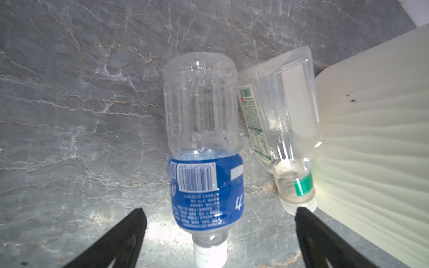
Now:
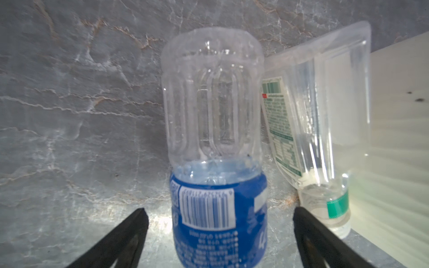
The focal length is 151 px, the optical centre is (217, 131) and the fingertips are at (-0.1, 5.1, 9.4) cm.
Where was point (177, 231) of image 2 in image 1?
[175, 199]
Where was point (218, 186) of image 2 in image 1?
[204, 160]
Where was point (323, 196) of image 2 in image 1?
[292, 178]
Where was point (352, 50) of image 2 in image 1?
[299, 65]
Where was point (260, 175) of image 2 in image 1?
[236, 155]
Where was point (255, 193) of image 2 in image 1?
[231, 166]
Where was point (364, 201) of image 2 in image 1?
[324, 181]
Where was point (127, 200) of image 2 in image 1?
[133, 184]
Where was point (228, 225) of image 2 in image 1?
[212, 188]
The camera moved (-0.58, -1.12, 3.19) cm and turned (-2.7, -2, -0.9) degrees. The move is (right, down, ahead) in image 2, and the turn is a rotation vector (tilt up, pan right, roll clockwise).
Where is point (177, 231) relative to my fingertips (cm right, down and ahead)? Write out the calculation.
In image 1: (175, 199)
Lens distortion: small
Corrected for the turn = (175, 199) rotated by (2.7, 2, 0.9) degrees = (180, 189)
Shift in y = 189 - 231 = -42 px
Pixels from centre = 189 - 131 = 58 px
Depth = (focal length * move down - pixels from centre * move ahead) / shift = (151 * (-1.12) - 58 * 3.19) / (-42) = (-169.12 - 185.02) / (-42) = -354.14 / (-42) = 8.4 cm
Right of the camera: about -2.2 cm
Down from the camera: about 5.2 cm
From the fingertips = (right, down, depth) - fingertips = (-2.2, 5.2, 8.4) - (-0.1, 5.1, 9.4) = (-2.1, 0.1, -1.0) cm
Between the fingers? maybe
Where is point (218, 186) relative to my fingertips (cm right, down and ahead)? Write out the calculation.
In image 1: (204, 160)
Lens distortion: small
Corrected for the turn = (204, 160) rotated by (2.7, 2, 0.9) degrees = (209, 152)
Shift in y = 152 - 186 = -34 px
Pixels from centre = 152 - 131 = 21 px
Depth = (focal length * move down - pixels from centre * move ahead) / shift = (151 * (-1.12) - 21 * 3.19) / (-34) = (-169.12 - 66.99) / (-34) = -236.11 / (-34) = 6.9 cm
Right of the camera = (x - centre x) * depth / focal length = (218 - 217) * 6.9 / 151 = 0.0 cm
Down from the camera = (y - centre y) * depth / focal length = (186 - 131) * 6.9 / 151 = 2.5 cm
From the fingertips = (right, down, depth) - fingertips = (0.0, 2.5, 6.9) - (-0.1, 5.1, 9.4) = (0.1, -2.6, -2.5) cm
Between the fingers? no
